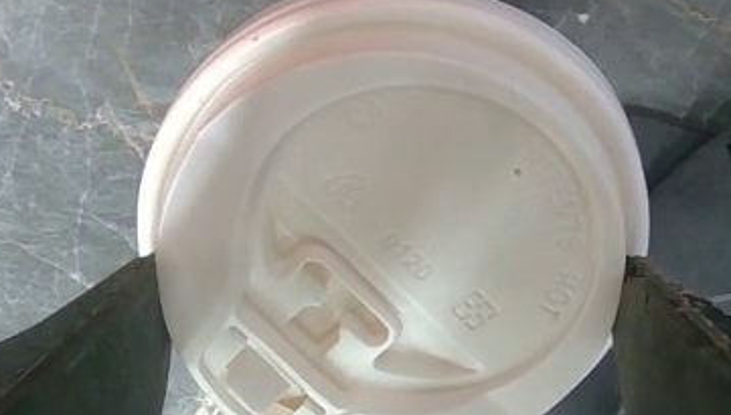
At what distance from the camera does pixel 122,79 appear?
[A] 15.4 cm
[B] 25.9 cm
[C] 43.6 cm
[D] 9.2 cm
B
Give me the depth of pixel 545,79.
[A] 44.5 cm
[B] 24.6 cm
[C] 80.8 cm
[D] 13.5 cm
D
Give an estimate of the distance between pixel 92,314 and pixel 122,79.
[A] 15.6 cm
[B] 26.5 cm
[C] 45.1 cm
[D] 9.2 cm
A
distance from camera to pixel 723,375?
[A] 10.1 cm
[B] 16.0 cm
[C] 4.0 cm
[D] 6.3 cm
A
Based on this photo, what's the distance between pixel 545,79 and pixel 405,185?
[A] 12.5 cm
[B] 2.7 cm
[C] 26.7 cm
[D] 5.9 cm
B
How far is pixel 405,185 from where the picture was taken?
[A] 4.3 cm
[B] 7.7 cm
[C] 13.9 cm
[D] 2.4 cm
C
